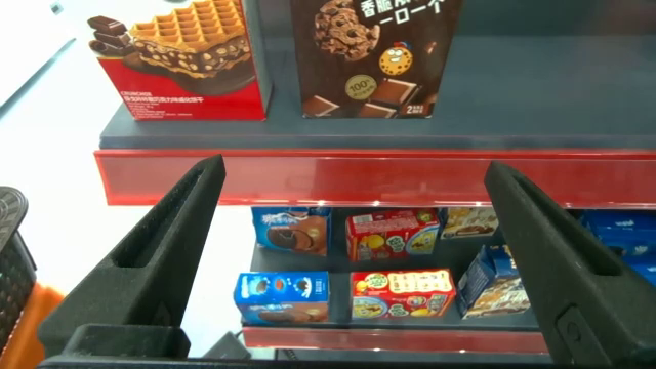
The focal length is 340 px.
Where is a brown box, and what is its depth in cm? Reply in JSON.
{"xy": [372, 42], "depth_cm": 19.4}
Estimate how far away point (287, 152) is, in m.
0.227
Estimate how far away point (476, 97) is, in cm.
25.4
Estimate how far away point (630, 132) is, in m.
0.231
